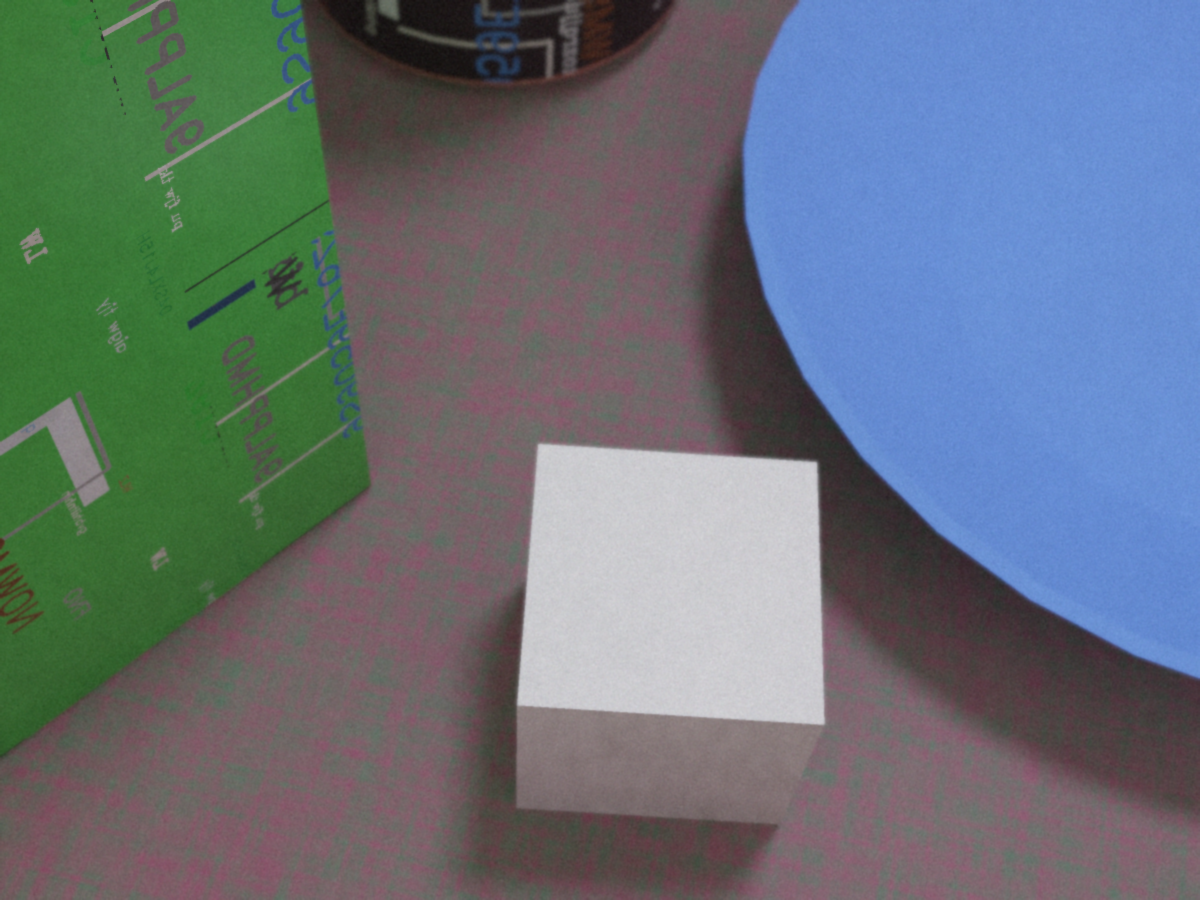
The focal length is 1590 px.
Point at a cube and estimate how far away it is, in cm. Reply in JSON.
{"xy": [670, 635], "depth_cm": 19.5}
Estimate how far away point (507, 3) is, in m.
0.270
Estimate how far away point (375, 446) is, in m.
0.250
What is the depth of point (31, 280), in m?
0.161
